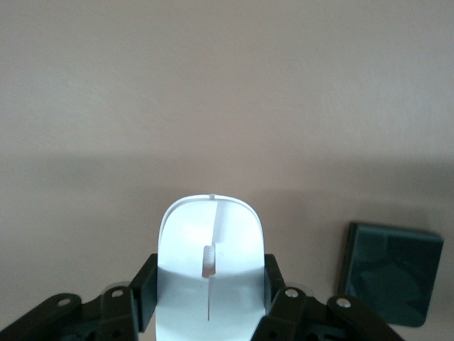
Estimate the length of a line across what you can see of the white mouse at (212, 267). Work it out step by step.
Real span ≈ 5.2 cm
Edges: (158, 267), (263, 267)
Apparent span = 263 - 158 = 105 px
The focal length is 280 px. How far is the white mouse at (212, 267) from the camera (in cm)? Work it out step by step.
Distance from the camera = focal length * real span / apparent span = 280 * 5.2 / 105 = 13.9 cm
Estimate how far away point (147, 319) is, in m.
0.130
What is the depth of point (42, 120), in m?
0.245
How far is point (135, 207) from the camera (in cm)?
25.0
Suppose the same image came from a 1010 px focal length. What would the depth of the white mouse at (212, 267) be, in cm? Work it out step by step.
Distance from the camera = focal length * real span / apparent span = 1010 * 5.2 / 105 = 50.0 cm
